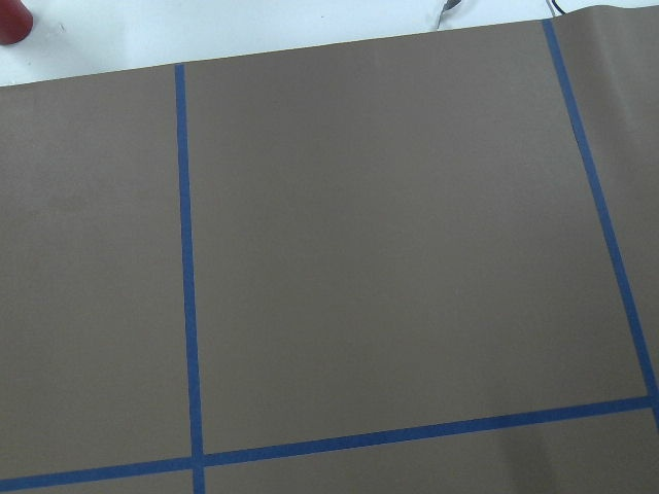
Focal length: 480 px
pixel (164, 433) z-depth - 41.6 centimeters.
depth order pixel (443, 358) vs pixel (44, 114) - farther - Pixel (44, 114).
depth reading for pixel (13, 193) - 48.0 centimeters.
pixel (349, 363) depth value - 42.8 centimeters.
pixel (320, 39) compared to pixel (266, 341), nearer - Pixel (266, 341).
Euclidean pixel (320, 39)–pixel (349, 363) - 43.6 centimeters.
